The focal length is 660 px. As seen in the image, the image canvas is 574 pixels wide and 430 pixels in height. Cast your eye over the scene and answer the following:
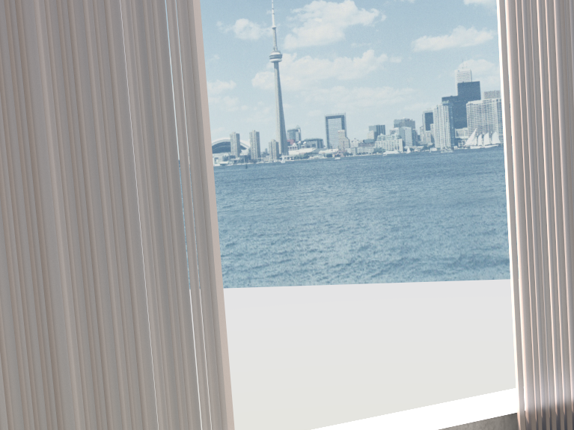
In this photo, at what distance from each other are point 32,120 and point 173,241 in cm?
46

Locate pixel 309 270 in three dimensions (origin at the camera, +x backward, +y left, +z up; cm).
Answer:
(-3173, -107, -264)

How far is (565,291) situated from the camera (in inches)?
83.9

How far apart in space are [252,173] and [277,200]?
1.79 meters

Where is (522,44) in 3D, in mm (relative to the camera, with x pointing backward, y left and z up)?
(-2032, -718, 520)

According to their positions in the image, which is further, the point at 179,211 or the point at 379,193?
the point at 379,193

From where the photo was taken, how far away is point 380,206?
101ft

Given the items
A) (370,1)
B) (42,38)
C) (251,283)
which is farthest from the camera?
(251,283)

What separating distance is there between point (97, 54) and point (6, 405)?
35.2 inches

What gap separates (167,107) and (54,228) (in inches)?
16.6

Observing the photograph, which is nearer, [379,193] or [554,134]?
[554,134]

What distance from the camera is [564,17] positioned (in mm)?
2071

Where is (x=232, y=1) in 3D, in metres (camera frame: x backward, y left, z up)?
(-31.22, 2.58, 10.08)

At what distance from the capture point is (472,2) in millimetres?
29141

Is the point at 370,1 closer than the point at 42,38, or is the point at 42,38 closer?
the point at 42,38

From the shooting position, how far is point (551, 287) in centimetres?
216

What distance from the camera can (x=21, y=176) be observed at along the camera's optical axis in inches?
64.0

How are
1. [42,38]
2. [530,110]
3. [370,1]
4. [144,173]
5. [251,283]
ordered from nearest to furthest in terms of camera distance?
[42,38] → [144,173] → [530,110] → [370,1] → [251,283]

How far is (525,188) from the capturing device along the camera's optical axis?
209 centimetres

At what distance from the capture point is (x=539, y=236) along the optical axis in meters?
2.09

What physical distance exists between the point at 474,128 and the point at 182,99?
29396mm

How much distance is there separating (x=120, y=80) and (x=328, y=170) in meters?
29.6

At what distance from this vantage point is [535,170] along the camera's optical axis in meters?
2.07
